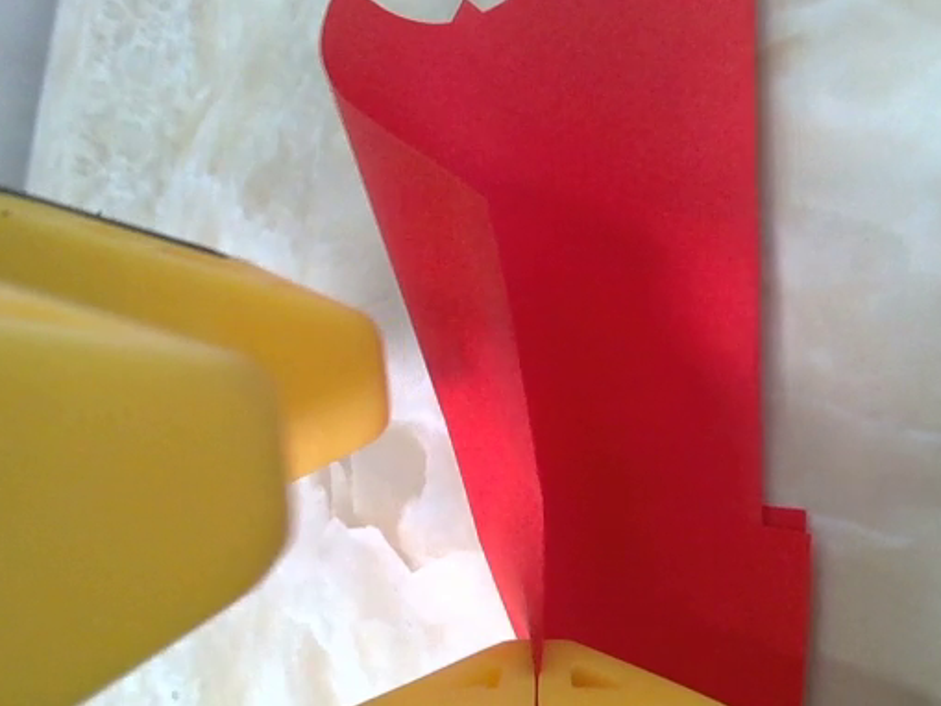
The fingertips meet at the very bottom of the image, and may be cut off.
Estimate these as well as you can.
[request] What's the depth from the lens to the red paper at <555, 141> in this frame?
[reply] Estimated at 12.4 centimetres.
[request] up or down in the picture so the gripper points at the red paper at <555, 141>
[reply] Up, in the image.
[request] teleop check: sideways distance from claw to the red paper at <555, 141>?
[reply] Probably 0.3 centimetres right.
